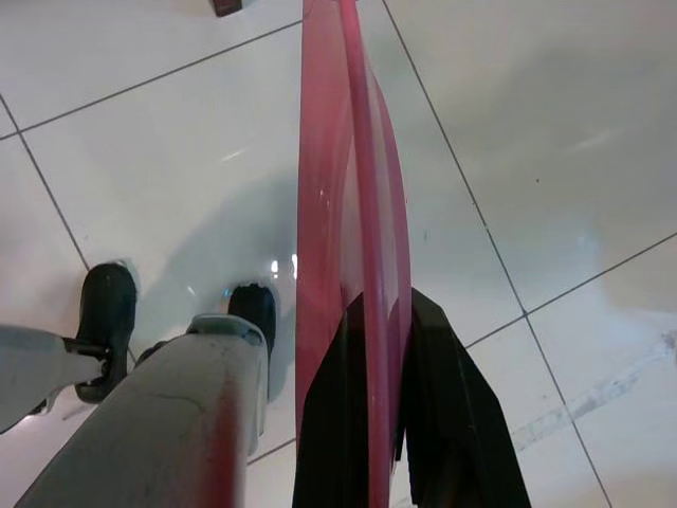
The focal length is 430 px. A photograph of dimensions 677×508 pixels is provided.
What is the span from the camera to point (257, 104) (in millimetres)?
659

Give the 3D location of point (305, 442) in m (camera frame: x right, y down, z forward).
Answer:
(-0.005, 0.030, 0.066)

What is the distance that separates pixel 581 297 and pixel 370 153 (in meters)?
0.760

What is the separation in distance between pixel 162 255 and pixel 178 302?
0.244 feet

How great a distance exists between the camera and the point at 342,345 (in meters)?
0.077

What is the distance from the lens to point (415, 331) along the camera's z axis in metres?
0.082

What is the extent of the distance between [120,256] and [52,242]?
0.096 metres

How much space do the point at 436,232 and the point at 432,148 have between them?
0.138 metres

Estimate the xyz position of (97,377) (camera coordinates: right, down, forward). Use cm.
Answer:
(-32.1, 16.9, 56.0)

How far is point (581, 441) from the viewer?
0.723m

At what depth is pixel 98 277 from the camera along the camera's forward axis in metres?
0.607

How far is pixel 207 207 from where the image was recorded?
2.123 feet

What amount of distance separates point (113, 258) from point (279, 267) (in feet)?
0.806

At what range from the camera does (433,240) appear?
705mm

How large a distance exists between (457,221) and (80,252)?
1.914 ft

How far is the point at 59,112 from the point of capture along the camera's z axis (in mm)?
617

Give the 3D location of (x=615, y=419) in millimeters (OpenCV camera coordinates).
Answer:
(472, 291, 724)

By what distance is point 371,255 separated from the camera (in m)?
0.066
